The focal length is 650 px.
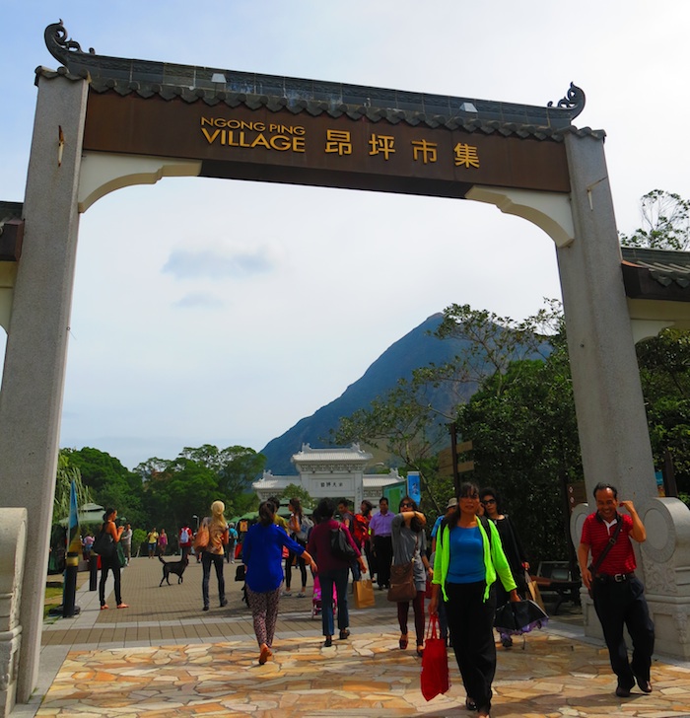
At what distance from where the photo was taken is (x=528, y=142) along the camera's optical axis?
26.1ft

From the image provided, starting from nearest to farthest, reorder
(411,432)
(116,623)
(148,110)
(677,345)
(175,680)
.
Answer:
(175,680) < (148,110) < (116,623) < (677,345) < (411,432)

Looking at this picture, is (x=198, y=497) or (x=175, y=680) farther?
(x=198, y=497)

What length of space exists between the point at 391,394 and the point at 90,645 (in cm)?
1928

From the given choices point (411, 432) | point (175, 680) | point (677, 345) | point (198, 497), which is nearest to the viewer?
point (175, 680)

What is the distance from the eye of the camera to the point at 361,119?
7.55m

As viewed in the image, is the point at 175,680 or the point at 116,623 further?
the point at 116,623

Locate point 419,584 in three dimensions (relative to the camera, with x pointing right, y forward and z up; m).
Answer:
(0.81, 7.02, -2.45)

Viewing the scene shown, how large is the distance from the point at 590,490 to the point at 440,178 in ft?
13.2

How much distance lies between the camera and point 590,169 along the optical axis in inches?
316

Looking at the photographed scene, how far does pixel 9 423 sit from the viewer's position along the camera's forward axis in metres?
5.74

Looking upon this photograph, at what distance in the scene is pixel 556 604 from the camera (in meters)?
9.53

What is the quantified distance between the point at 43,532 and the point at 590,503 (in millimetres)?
5615

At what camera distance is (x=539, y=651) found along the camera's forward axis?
6648mm

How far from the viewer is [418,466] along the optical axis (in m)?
28.5

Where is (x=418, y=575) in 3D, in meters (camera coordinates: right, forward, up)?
(0.80, 7.02, -2.35)

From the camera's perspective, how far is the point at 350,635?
776 cm

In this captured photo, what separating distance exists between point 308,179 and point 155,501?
53.5 meters

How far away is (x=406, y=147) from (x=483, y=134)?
3.32 feet

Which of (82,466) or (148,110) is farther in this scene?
(82,466)

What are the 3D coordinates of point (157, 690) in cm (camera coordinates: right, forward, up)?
(-158, 545, -280)

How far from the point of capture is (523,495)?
12742 mm

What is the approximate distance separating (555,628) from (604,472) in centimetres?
217
